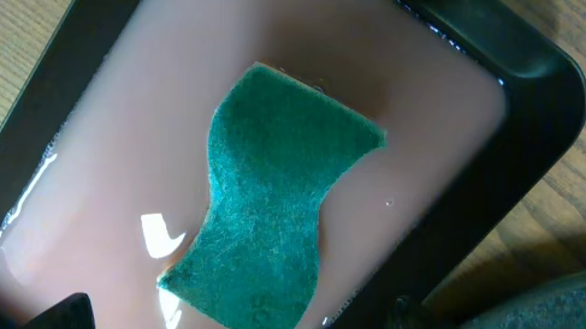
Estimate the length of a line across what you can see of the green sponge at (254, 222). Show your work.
Real size ≈ 11.5 cm
Edges: (210, 317), (317, 91)
Apparent size = √((317 − 210)² + (317 − 91)²) = 250 px
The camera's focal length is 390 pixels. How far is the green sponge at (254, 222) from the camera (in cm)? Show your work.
Distance = focal length × real size ÷ apparent size = 390 × 11.5 ÷ 250 = 17.9 cm
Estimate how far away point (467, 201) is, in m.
0.178
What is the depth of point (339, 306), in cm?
20.7
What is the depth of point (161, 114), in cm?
19.2
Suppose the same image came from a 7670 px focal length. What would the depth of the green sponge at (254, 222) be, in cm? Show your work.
Distance = focal length × real size ÷ apparent size = 7670 × 11.5 ÷ 250 = 352.8 cm
